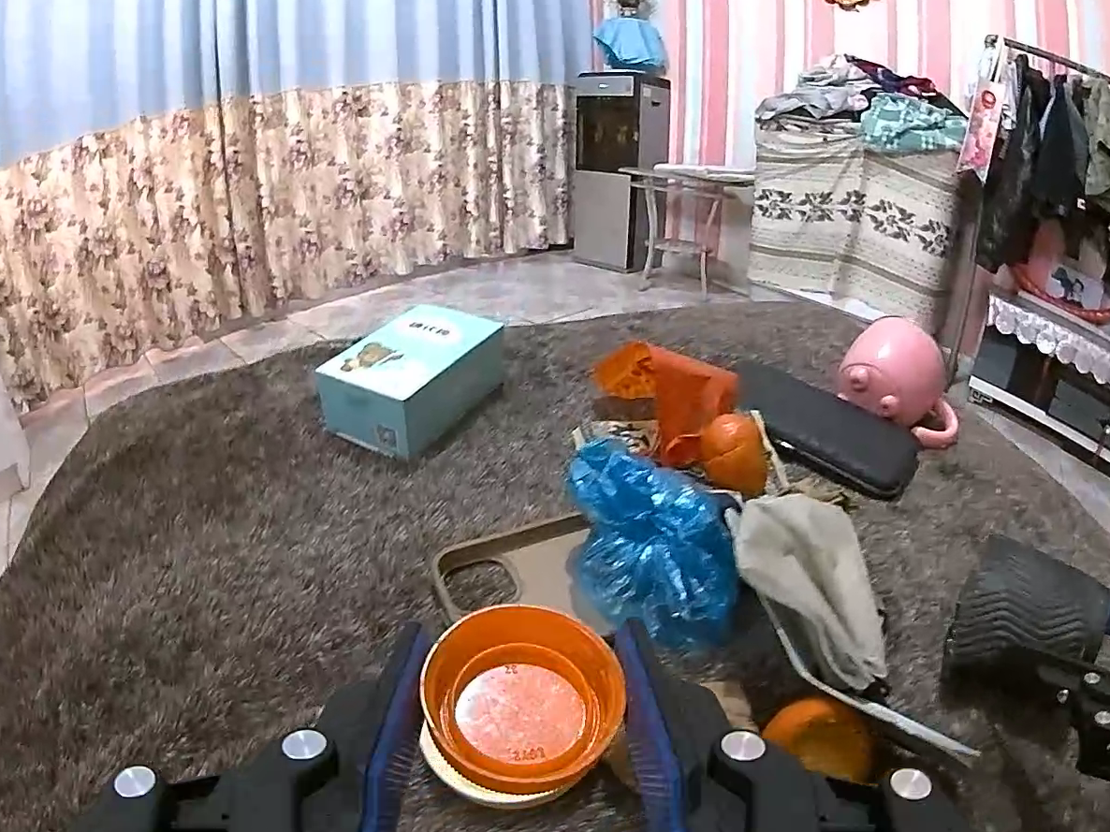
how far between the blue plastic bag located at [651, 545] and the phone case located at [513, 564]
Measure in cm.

6.9 centimetres

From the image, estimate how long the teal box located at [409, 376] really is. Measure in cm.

13.0 centimetres

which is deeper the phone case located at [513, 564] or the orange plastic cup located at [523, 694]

the phone case

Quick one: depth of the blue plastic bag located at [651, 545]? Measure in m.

0.227 metres

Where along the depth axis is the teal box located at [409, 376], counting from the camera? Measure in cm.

32.1 centimetres

